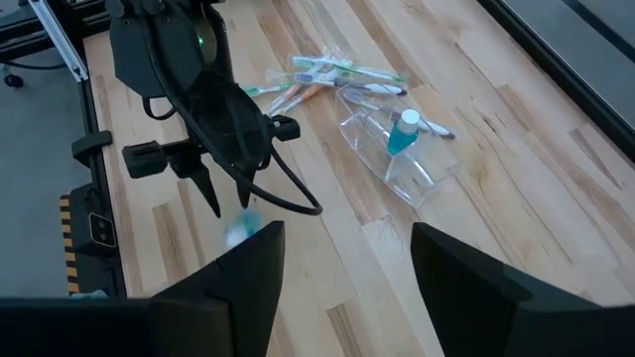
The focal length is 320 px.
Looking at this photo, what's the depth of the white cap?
39.9 centimetres.

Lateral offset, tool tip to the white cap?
10.5 centimetres to the right.

